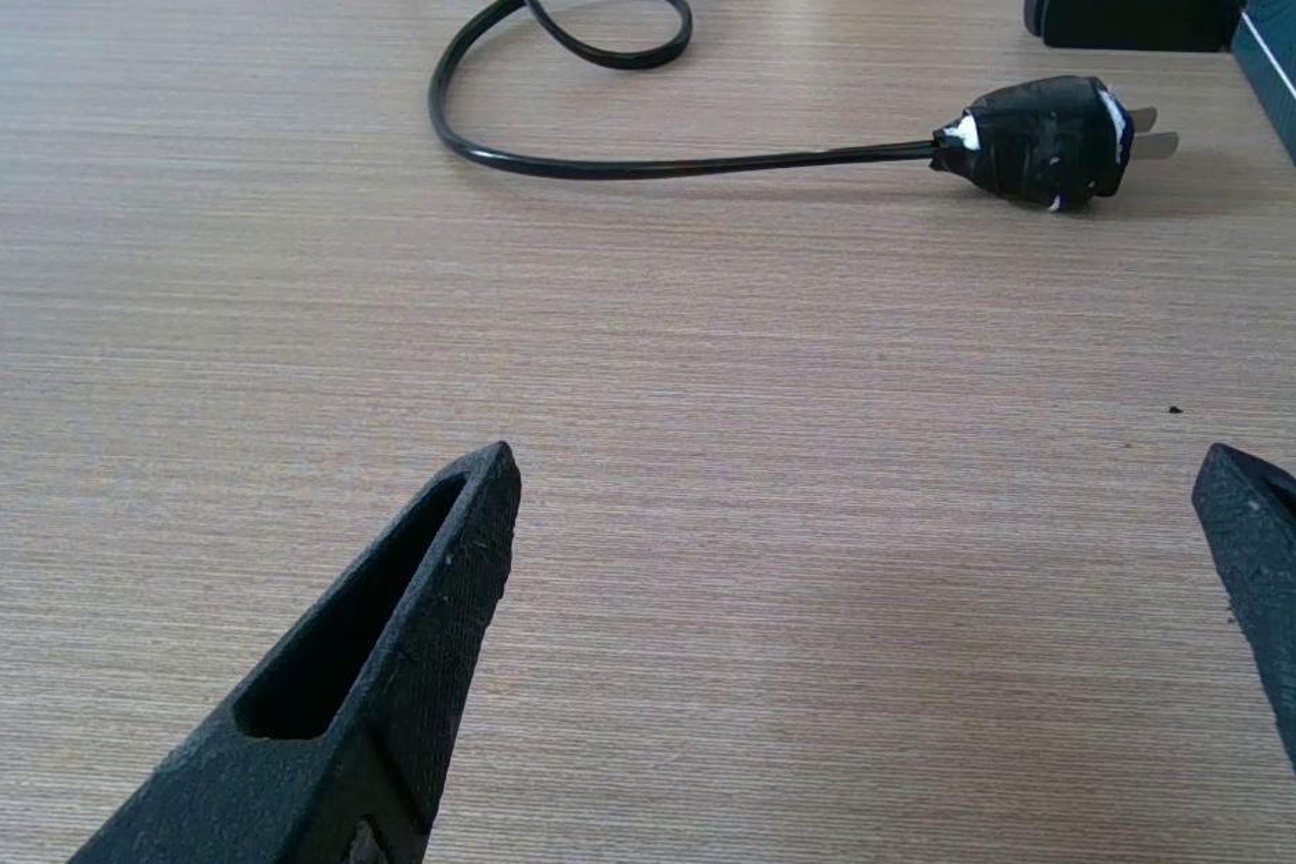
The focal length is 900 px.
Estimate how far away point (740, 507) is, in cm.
16.1
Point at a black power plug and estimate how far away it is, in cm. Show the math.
Position in the image: (1039, 142)
Endpoints: (1037, 80), (1067, 209)
Size in the image = √((1067 - 1037)² + (209 - 80)²) = 132 px
Physical size ≈ 3.2 cm
Depth = focal length · physical size / size in the image = 900 · 3.2 / 132 = 21.8 cm
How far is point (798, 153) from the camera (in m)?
0.227
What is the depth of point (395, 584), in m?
0.090
